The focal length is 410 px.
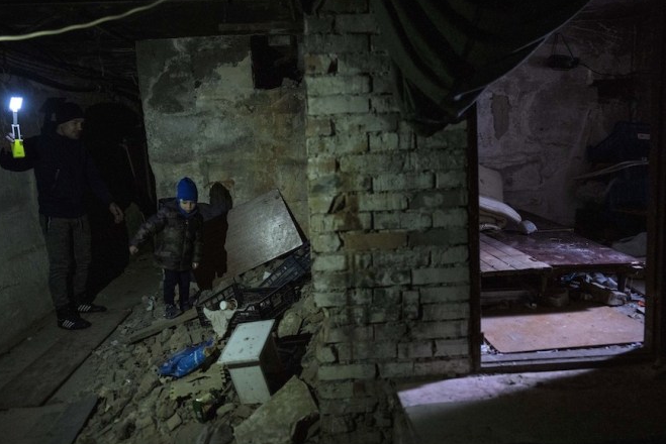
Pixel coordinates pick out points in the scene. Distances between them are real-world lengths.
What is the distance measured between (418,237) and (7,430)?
12.0 ft

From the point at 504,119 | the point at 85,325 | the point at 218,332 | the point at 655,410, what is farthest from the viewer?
the point at 504,119

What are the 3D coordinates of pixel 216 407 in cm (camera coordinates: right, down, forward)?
(-91, 145, 322)

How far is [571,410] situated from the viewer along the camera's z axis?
7.34ft

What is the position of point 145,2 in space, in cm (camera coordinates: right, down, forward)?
(-163, -190, 344)

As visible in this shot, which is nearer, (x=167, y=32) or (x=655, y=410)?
(x=655, y=410)

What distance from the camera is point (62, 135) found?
15.9 feet

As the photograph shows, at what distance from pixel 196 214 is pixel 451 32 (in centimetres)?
391

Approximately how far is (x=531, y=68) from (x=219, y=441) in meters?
6.93

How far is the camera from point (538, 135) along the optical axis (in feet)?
22.4

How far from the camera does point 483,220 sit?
546 cm

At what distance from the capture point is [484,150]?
6902 mm

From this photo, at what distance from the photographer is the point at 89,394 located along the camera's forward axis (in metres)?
3.71

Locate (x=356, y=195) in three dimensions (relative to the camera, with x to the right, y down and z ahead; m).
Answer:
(0.14, -0.16, 2.36)

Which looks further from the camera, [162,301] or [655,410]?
[162,301]

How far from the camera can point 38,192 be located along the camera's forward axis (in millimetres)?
4980

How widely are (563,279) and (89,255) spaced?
5.74m

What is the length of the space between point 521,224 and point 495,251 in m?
1.14

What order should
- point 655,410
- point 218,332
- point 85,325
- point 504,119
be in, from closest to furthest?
point 655,410
point 218,332
point 85,325
point 504,119

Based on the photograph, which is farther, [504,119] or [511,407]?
[504,119]

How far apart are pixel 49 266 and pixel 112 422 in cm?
285

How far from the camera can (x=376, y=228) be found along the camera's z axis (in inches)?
94.7

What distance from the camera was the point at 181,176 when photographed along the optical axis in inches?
209
